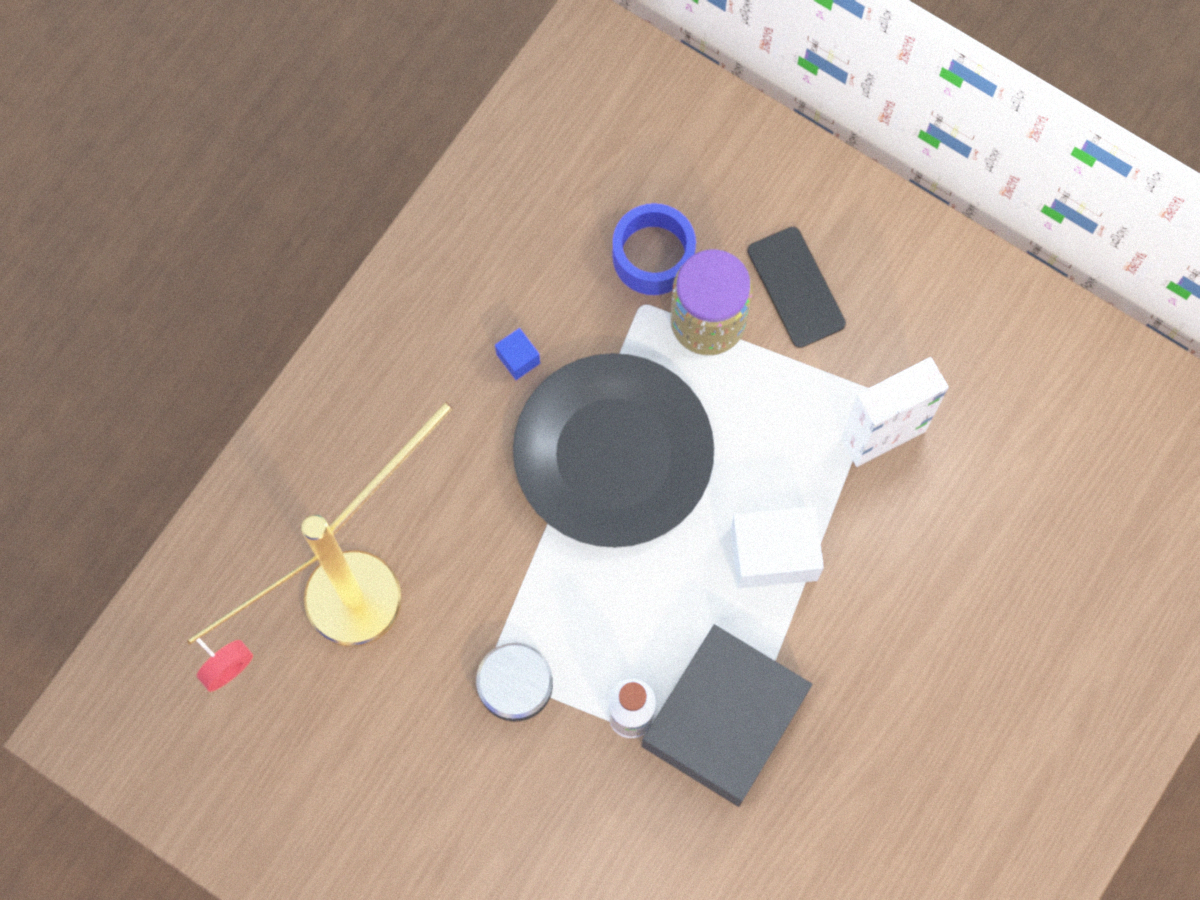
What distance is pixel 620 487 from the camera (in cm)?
252.7

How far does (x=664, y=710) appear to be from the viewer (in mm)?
2398

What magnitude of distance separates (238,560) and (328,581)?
4.33 inches

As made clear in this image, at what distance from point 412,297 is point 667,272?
11.98 inches

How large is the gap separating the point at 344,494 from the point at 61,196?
1.039 metres

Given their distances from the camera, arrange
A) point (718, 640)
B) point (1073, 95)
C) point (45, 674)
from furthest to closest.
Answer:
point (1073, 95), point (45, 674), point (718, 640)

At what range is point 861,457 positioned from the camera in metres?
2.499

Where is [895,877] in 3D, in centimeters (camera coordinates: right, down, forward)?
(32.5, 47.0, 241.5)

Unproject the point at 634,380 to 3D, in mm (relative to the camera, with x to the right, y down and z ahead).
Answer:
(40, -81, 2553)

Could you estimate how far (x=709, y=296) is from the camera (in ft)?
8.054

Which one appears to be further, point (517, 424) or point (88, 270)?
point (88, 270)

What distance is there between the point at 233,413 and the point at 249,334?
0.124 metres

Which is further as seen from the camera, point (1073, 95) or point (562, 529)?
point (1073, 95)

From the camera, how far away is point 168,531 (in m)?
2.519

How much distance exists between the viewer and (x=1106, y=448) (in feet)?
8.348

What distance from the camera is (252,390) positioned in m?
3.237

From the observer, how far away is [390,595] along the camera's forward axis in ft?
8.151
